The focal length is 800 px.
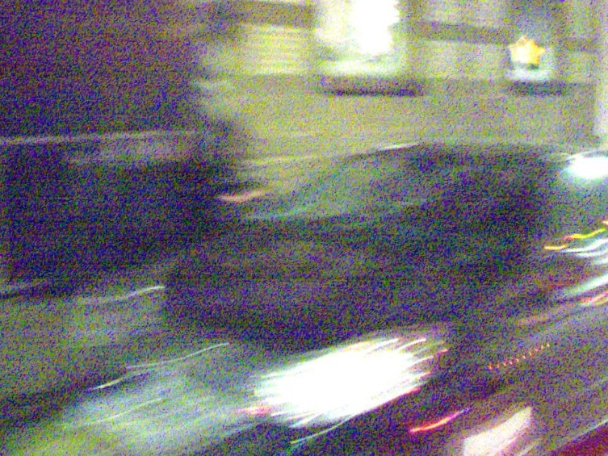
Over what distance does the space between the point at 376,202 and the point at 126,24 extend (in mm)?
4785

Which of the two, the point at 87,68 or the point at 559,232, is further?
the point at 87,68

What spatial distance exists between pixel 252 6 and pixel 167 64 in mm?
1114

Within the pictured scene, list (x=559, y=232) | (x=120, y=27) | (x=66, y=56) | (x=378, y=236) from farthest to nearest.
(x=66, y=56), (x=120, y=27), (x=378, y=236), (x=559, y=232)

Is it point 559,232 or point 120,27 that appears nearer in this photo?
point 559,232

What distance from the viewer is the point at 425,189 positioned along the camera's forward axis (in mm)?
4345

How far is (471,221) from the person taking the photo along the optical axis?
190 inches

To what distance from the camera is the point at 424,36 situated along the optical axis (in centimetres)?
1020

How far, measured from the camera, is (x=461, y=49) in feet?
35.9

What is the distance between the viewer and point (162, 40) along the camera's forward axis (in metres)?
8.19

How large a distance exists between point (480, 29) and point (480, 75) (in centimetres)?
60

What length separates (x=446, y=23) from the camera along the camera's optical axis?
1062 centimetres

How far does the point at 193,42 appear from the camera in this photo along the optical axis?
7945 millimetres

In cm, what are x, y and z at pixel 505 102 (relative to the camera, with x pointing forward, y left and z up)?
(1202, -276, 173)

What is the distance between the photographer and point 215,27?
7.65m

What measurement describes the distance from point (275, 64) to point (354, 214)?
3.67m

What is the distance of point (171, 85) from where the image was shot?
819 cm

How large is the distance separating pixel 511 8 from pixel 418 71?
2.55m

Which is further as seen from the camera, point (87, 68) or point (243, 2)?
point (87, 68)

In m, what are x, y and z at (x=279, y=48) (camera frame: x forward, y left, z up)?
(8.11, 0.25, 1.75)

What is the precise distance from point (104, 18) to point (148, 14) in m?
0.80

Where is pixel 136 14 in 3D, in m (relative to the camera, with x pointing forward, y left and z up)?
(8.43, 1.80, 2.23)

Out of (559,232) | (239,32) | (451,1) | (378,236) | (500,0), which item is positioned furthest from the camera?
(500,0)
